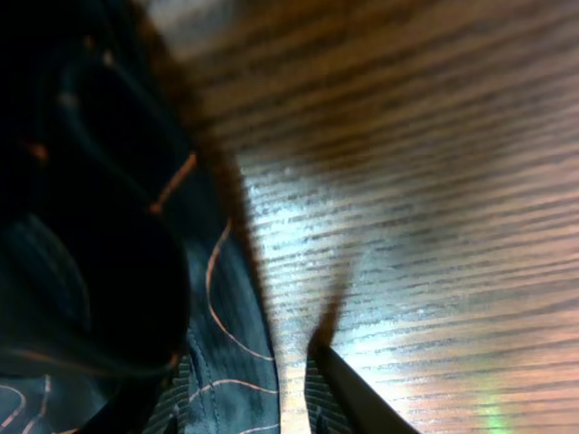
distance from camera to pixel (243, 221)?
approximately 2.6 in
What's the 3D distance pixel (555, 417) to pixel (477, 286)?
approximately 2.9 in
Work out which of pixel (310, 404) and pixel (245, 206) is closer to the camera.
pixel (245, 206)
What's nearer the camera in this picture, pixel (184, 276) or pixel (555, 417)?
pixel (184, 276)
Estimate depth: pixel (145, 196).
approximately 2.4 in
Tell me how far into the scene pixel (477, 286) sits, measured from the camera.
approximately 3.1 in
